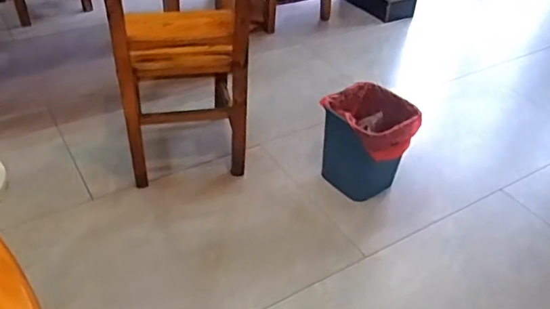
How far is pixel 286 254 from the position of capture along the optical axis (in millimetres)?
1401

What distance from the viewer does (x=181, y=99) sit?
194.8 centimetres

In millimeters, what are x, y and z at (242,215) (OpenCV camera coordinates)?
(-96, 180, 1498)

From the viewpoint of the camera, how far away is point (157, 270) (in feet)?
4.164

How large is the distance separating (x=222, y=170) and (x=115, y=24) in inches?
24.38

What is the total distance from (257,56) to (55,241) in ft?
4.202

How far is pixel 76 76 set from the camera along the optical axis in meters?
1.865

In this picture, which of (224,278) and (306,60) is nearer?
(224,278)

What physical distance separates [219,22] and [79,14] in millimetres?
1072

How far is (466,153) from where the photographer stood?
6.347 ft

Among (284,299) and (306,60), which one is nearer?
(284,299)

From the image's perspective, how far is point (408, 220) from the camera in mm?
1489

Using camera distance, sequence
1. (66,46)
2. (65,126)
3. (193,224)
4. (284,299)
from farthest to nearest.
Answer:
(66,46), (65,126), (193,224), (284,299)

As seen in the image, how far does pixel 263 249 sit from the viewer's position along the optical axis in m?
1.403

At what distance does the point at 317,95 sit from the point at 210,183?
1.952 ft

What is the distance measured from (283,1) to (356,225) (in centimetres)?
146.1

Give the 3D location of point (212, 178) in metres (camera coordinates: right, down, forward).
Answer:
(-0.205, 0.079, 1.649)

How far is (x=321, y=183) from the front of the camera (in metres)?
1.646

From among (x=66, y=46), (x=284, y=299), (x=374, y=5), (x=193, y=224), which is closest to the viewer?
(x=284, y=299)

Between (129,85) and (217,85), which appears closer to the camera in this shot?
(129,85)

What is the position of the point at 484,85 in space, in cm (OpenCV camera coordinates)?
(88.1, -28.9, 211.7)

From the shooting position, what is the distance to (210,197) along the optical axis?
5.118 ft

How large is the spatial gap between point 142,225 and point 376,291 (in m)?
0.671
